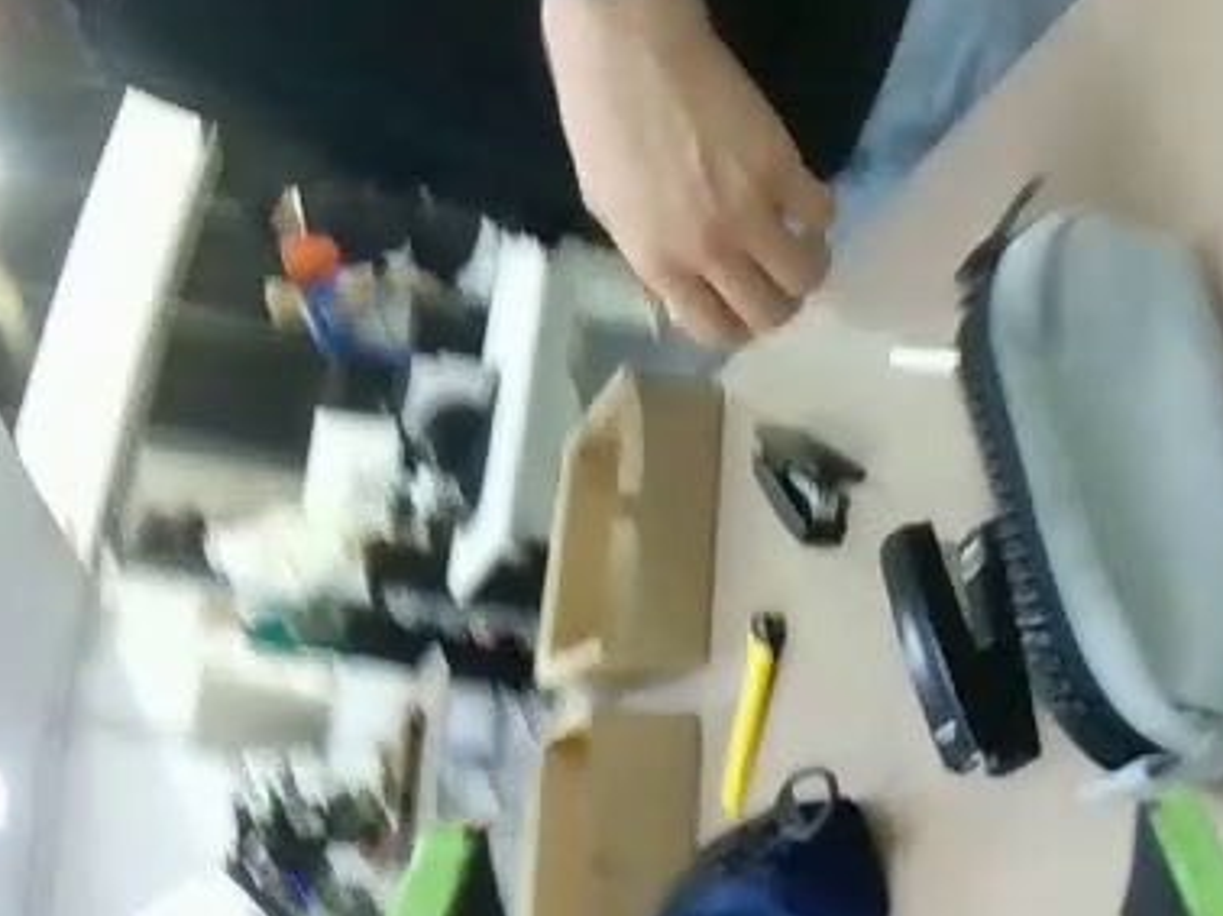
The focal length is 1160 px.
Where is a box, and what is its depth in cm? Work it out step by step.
Pixel: (635, 516)
Endpoints: (621, 679), (640, 372)
Size in the image = √((640 − 621)² + (679 − 372)²) = 308 px
Real size ≈ 24.4 cm
Depth = focal length × real size ÷ size in the image = 1160 × 24.4 ÷ 308 = 91.9 cm
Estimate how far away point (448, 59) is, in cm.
69.7
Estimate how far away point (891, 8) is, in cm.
67.1
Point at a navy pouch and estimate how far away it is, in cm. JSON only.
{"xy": [781, 898], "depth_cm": 55.9}
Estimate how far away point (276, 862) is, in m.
1.072
